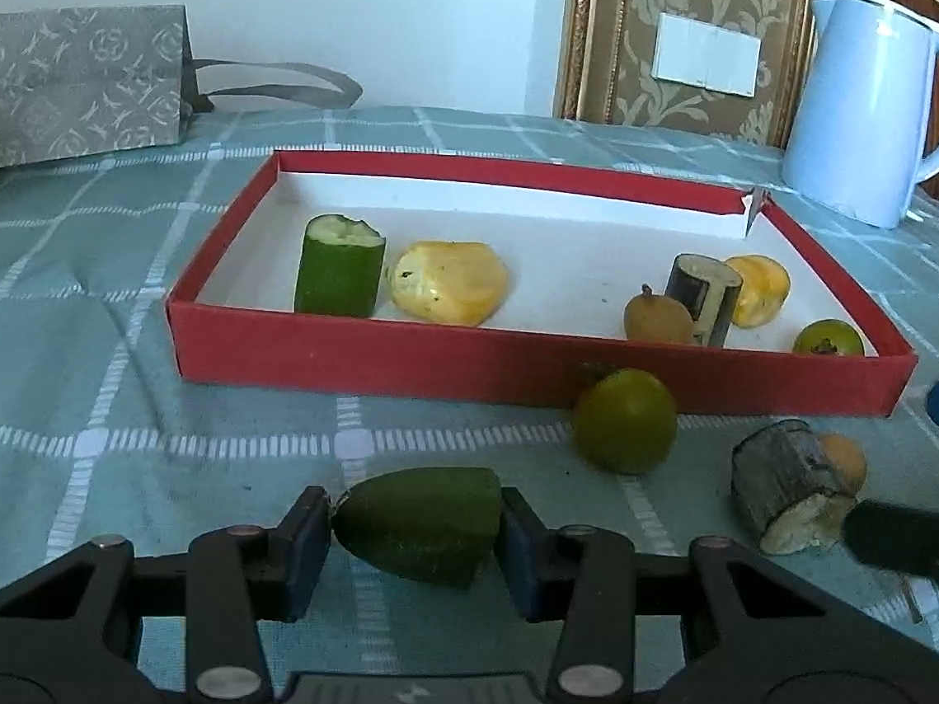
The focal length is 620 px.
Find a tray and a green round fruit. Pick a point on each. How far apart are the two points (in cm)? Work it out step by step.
Tray: pixel (579, 237), depth ≈ 34.8 cm
Green round fruit: pixel (625, 420), depth ≈ 18.1 cm
Difference in the image plane ≈ 9.4 cm
Depth difference = 34.8 − 18.1 = 16.7 cm
Total distance = √(difference in the image plane² + depth difference²) = √(9.4² + 16.7²) = 19.2 cm
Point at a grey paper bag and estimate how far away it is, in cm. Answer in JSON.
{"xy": [53, 82], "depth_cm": 40.1}
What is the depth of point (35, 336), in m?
0.24
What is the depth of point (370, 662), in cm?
13.7
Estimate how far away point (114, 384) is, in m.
0.21
